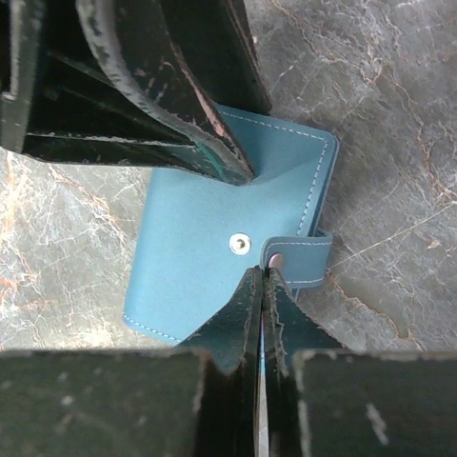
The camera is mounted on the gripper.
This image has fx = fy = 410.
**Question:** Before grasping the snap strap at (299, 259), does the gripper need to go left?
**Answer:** No

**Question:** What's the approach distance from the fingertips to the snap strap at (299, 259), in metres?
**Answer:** 0.011 m

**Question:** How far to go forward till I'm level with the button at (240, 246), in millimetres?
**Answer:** 20 mm

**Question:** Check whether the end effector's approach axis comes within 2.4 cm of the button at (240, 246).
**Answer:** Yes

